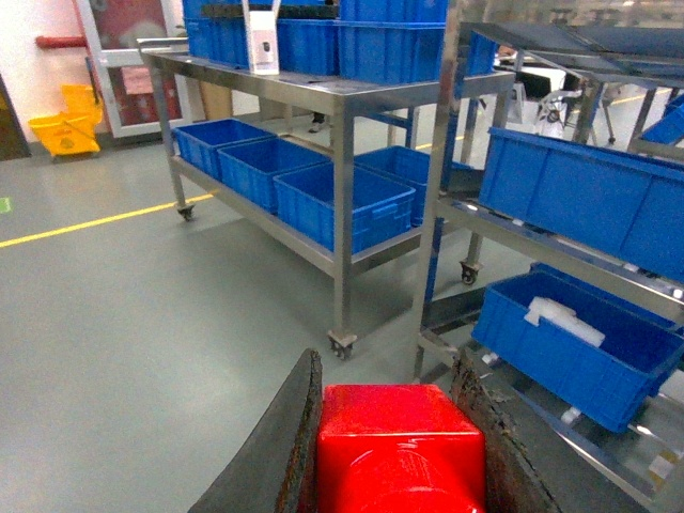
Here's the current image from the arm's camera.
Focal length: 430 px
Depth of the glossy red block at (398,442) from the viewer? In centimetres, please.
7.9
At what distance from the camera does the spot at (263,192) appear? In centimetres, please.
166.3
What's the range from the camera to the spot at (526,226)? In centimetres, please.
96.1
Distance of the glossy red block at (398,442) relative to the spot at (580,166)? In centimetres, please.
89.8
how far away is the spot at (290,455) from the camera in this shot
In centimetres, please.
6.7
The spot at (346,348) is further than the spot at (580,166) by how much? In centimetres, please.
67.3
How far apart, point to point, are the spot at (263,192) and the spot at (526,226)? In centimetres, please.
102.7
